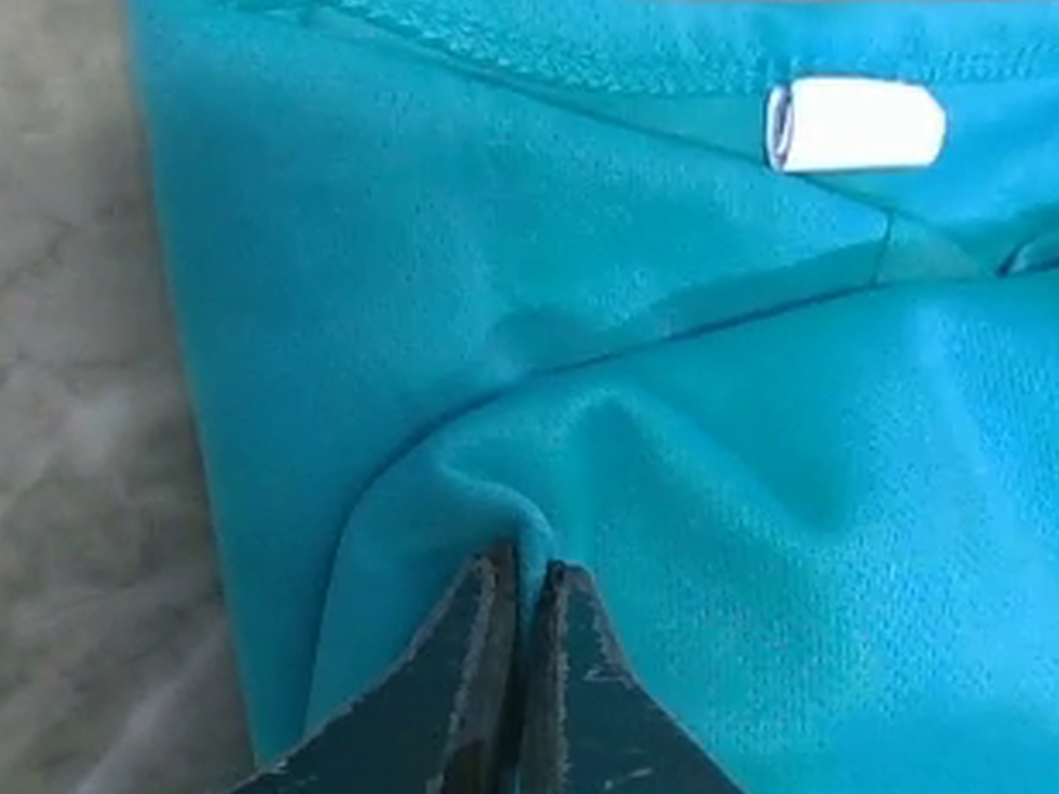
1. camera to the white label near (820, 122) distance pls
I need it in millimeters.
191 mm
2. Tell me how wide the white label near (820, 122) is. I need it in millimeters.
13 mm
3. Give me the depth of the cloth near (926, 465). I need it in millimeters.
172 mm
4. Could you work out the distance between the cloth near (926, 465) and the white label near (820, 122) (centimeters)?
5.3 cm
